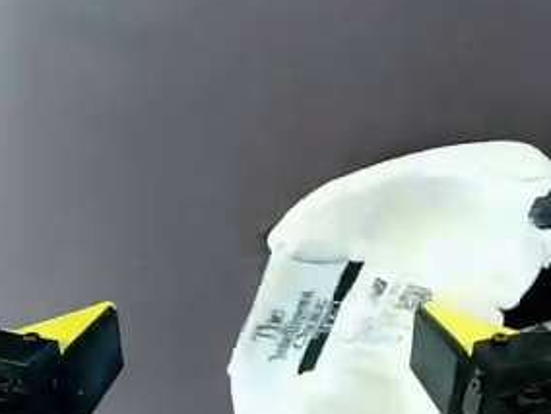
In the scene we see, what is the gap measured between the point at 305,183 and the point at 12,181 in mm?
273

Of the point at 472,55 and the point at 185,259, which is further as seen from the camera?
the point at 185,259

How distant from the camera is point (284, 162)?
23.4 centimetres

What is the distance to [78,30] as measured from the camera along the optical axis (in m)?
0.279

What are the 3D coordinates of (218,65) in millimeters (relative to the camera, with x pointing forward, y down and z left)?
(241, -87, 35)

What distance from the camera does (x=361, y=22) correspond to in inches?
8.24

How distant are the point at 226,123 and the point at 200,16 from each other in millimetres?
74

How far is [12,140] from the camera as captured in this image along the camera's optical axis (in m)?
0.318

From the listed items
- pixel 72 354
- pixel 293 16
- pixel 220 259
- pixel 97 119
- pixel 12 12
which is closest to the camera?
pixel 72 354

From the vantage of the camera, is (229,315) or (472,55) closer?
(472,55)

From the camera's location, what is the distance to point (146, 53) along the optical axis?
258 mm

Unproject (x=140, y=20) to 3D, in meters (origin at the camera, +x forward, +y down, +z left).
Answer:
(0.258, -0.130, 0.096)

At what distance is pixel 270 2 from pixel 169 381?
0.270 meters

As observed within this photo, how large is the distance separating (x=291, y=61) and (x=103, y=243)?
0.616 ft

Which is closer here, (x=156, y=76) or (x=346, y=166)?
(x=346, y=166)

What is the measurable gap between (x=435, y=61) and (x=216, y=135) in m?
0.136

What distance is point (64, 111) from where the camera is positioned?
29.0cm

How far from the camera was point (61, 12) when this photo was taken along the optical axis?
0.936ft

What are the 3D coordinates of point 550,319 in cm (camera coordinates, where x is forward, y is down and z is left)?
(16.9, 6.2, -13.8)

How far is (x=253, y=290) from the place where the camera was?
9.80 inches

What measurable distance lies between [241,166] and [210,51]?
0.247 feet

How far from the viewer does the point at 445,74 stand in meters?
0.198

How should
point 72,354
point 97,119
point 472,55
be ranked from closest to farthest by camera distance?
point 72,354 < point 472,55 < point 97,119
